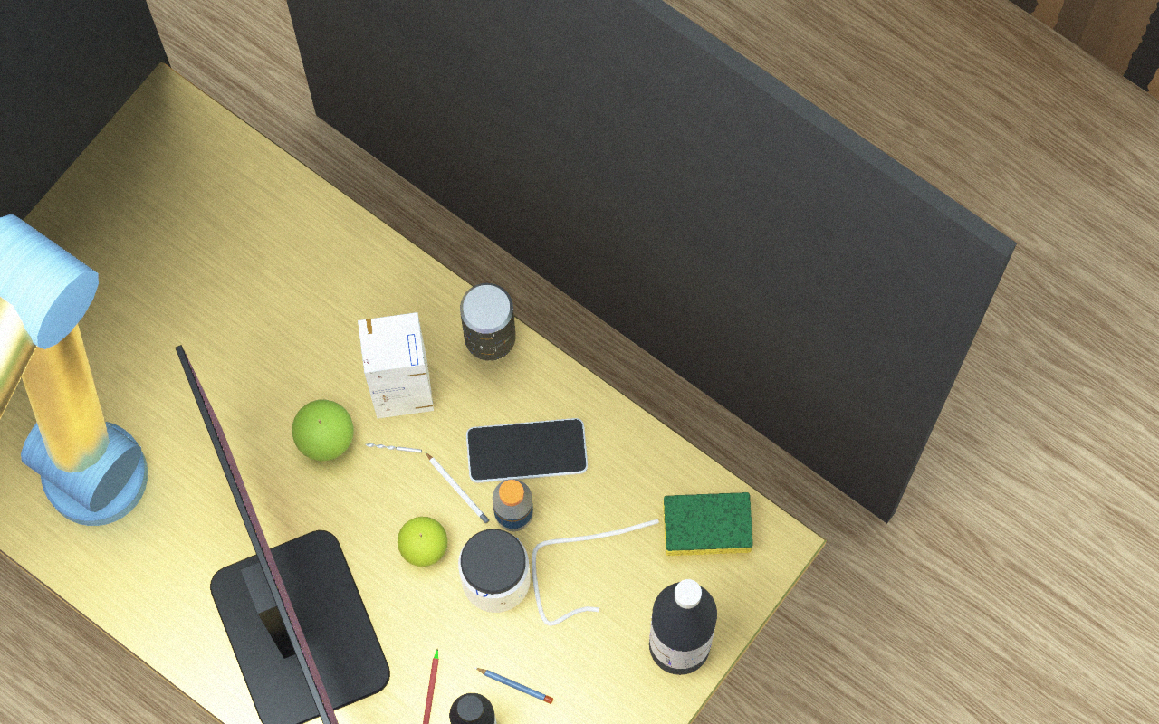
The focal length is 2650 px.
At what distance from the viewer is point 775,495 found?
4.028m

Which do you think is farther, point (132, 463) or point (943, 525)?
point (943, 525)

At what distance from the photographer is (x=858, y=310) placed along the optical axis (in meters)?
3.308

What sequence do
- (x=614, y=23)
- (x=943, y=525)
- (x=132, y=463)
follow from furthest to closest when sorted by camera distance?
(x=943, y=525) > (x=132, y=463) > (x=614, y=23)

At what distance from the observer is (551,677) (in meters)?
3.257

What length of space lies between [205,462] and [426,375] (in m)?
0.334

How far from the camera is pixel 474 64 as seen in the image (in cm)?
349.5

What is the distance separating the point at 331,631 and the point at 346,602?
0.040 metres

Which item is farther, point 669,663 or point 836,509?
point 836,509

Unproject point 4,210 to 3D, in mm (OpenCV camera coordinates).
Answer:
(-732, -193, 3368)

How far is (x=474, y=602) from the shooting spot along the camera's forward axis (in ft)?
10.692

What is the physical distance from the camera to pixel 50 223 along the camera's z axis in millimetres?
3436

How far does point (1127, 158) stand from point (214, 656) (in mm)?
1749

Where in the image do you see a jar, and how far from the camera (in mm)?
[494,570], 3185 mm

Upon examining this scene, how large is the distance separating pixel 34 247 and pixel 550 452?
83.2 cm

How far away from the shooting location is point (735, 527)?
129.04 inches

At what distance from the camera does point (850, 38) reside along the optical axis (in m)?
4.252

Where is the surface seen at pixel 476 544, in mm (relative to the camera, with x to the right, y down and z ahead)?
(-124, 220, 3195)
